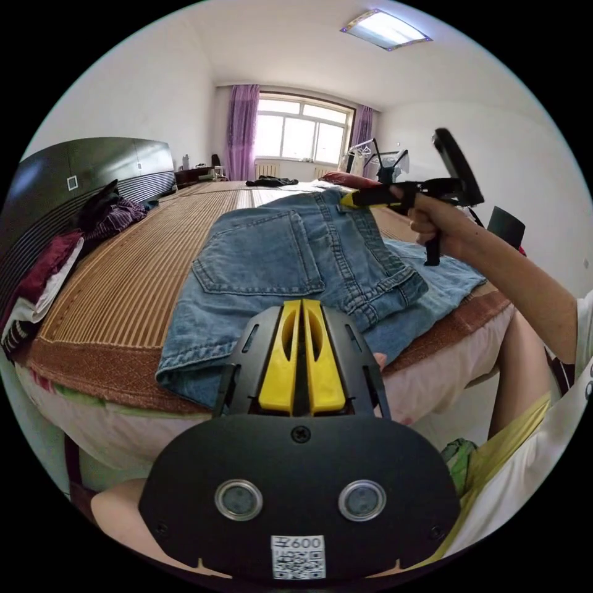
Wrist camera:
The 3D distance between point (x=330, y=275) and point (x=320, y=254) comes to 74 mm.
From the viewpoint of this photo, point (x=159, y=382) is 193 mm away.
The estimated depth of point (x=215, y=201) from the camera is 1078 mm.
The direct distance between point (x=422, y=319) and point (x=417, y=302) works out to 50 mm.
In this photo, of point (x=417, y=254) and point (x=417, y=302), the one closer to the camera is point (x=417, y=302).
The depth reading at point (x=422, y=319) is 322 mm.
